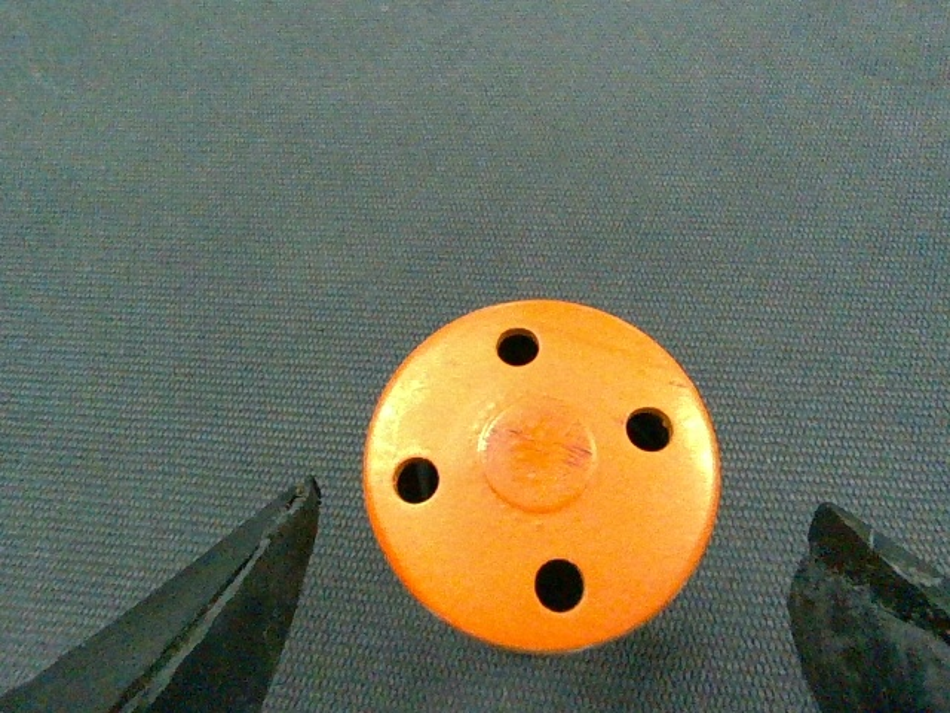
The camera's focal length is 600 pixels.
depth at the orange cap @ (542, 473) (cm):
7.5
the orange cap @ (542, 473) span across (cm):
4.6
